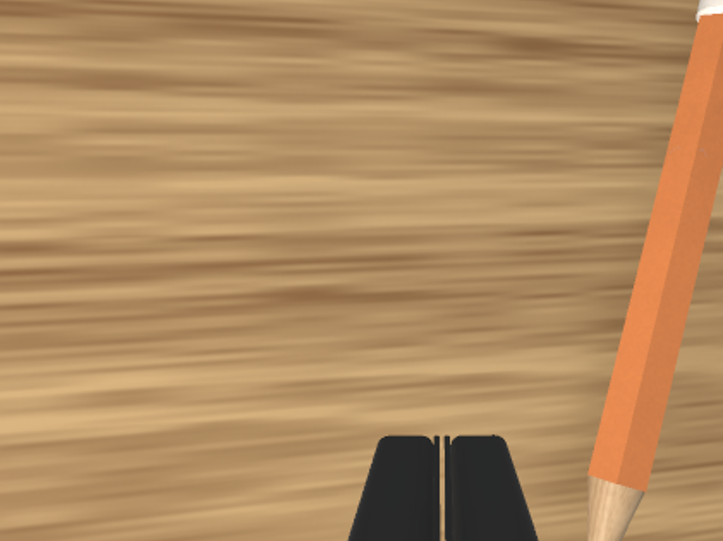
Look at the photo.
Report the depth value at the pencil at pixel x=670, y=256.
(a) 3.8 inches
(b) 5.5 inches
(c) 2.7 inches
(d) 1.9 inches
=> (b) 5.5 inches
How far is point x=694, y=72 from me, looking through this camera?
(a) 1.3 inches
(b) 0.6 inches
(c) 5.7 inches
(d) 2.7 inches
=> (c) 5.7 inches
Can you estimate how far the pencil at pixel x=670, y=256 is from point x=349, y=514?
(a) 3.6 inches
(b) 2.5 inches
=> (b) 2.5 inches
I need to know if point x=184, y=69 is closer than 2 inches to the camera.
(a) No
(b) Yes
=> (a) No
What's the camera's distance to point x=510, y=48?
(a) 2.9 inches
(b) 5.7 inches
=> (b) 5.7 inches
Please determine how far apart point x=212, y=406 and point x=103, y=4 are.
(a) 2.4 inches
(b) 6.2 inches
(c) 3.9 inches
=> (a) 2.4 inches
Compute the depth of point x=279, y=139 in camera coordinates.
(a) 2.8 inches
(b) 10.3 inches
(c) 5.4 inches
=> (c) 5.4 inches
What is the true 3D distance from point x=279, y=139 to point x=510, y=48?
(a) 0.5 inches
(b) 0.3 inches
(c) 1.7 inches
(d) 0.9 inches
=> (c) 1.7 inches
